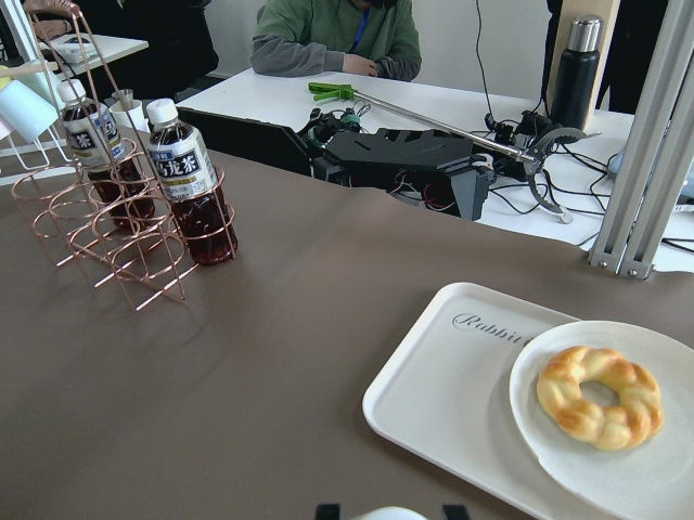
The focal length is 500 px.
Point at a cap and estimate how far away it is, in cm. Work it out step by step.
Pixel: (163, 111)
Endpoints: (147, 114), (175, 107)
Size in the image = √((175 − 147)² + (114 − 107)²) = 29 px
True size ≈ 3.0 cm
Distance from the camera = focal length × true size / size in the image = 500 × 3.0 / 29 = 51.7 cm
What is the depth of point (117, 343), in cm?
57.3
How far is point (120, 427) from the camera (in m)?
0.487
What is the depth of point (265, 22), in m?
1.506
